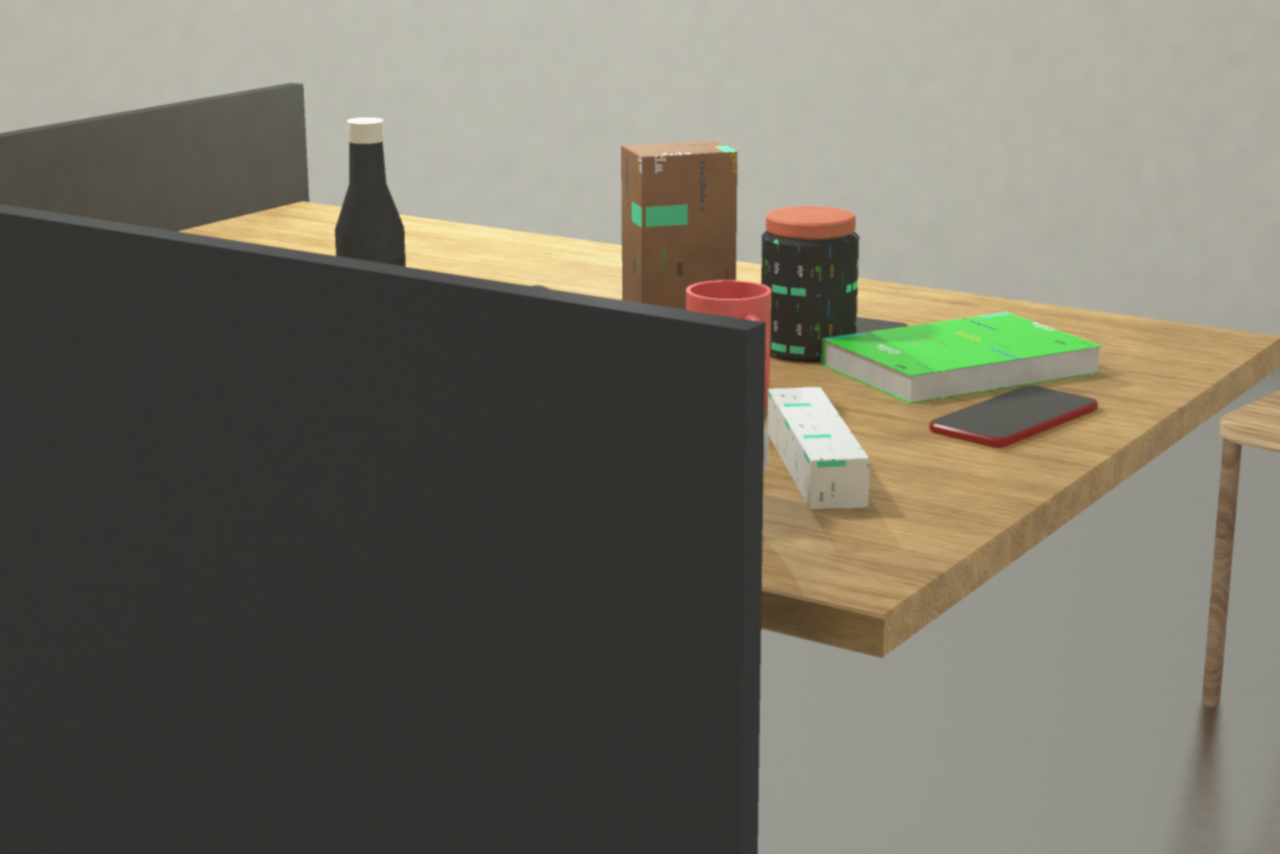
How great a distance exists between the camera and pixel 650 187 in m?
1.972

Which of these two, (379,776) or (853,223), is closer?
(379,776)

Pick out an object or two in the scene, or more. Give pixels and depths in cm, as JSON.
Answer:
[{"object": "book", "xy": [960, 357], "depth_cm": 183.0}, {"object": "phone", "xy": [1013, 416], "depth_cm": 172.0}]

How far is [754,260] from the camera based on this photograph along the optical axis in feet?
16.527

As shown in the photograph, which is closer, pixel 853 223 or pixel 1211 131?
pixel 853 223

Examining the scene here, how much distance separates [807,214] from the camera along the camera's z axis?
75.11 inches

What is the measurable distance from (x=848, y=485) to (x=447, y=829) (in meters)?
0.398

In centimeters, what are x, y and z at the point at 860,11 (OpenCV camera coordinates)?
(51.1, -96.2, 487.4)

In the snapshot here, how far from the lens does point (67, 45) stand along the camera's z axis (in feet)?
15.804

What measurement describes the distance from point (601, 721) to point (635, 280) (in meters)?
0.845

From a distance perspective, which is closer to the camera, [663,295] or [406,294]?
[406,294]

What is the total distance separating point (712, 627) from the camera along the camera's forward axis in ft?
3.832

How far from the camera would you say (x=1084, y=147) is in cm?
499.2

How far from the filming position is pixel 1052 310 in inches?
82.42

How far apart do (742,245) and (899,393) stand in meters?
3.251

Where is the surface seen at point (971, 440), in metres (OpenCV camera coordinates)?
(0.264, 0.011, 1.679)

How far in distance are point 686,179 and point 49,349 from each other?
28.98 inches

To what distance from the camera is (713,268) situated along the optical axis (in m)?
2.014
